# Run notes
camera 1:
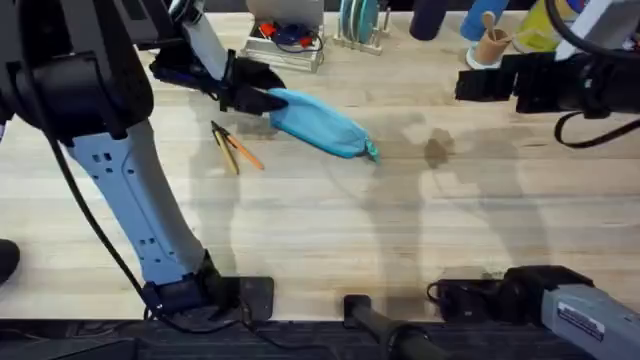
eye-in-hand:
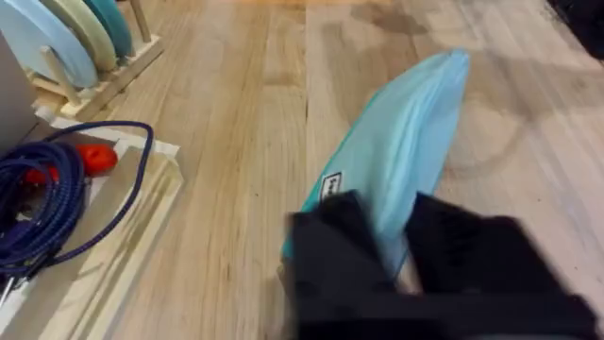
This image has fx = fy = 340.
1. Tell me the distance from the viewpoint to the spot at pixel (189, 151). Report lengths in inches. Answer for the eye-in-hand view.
11.8
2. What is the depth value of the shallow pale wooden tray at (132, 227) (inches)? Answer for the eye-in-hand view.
9.4
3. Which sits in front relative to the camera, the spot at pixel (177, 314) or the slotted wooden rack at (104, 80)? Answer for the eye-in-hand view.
spot at pixel (177, 314)
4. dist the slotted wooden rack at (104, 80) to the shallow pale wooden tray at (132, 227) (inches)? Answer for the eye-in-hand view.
6.2
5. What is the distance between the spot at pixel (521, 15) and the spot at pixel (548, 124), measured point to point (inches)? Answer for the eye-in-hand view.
9.0
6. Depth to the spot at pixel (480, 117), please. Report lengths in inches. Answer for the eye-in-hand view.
14.2
